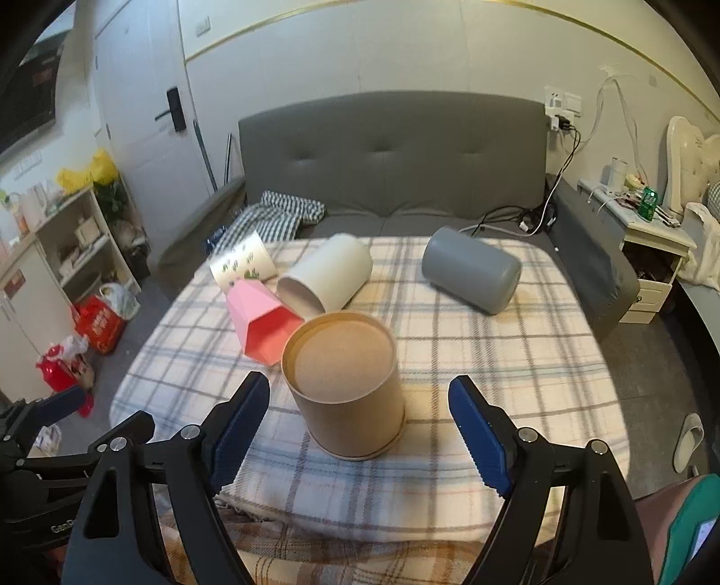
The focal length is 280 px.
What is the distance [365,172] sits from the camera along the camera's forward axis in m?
0.881

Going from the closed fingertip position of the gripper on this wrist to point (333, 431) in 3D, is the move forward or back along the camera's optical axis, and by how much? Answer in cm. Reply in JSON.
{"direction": "forward", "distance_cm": 3.3}

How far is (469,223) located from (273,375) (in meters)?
0.801

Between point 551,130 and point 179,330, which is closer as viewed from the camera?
point 179,330

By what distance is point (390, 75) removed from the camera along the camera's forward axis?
72.7cm

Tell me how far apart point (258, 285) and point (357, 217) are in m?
0.718

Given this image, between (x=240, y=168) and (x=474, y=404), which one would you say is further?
(x=240, y=168)

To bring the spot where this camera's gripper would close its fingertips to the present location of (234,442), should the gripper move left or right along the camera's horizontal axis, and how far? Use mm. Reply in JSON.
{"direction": "left", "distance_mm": 42}

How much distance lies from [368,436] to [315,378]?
0.182 ft

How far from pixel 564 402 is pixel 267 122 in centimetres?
114.5

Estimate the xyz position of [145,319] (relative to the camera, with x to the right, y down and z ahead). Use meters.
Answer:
(-1.178, 0.092, 1.183)

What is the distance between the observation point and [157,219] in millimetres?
1405

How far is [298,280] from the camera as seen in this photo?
0.259 metres

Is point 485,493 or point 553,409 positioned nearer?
point 485,493

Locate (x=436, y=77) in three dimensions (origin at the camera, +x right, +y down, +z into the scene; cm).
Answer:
(26.5, -77.9, 69.7)

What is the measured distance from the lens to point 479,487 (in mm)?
158

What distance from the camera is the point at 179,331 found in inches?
12.60

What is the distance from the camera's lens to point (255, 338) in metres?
0.244

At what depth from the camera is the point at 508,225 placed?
31.48 inches

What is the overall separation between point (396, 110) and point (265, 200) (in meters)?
0.582

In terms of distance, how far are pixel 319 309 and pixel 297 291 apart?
0.028m

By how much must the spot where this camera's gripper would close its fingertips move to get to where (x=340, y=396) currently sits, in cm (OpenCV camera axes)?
(-1.2, 1.6, 1.9)

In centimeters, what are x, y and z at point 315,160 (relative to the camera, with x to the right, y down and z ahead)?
(-16.1, -50.8, 89.4)

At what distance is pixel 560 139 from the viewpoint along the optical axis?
0.703 metres

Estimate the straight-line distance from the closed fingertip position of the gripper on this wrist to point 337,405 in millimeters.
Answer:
25

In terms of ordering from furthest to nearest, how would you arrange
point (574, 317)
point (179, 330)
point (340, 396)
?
point (179, 330)
point (574, 317)
point (340, 396)

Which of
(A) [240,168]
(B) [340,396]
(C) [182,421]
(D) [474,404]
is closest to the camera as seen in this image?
(D) [474,404]
